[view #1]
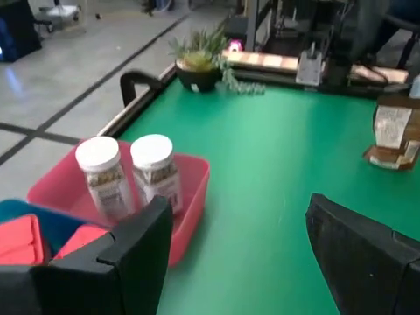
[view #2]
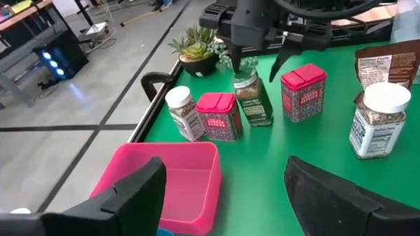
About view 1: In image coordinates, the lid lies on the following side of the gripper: left.
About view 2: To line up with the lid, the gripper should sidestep right.
